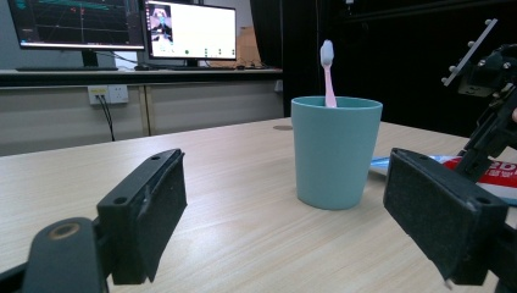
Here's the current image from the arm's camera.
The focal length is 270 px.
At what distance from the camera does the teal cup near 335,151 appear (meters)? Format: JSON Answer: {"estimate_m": 0.235}
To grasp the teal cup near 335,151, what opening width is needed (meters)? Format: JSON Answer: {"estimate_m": 0.071}
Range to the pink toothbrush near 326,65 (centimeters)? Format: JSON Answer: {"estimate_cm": 30.5}
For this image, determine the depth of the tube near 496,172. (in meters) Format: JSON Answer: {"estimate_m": 0.268}
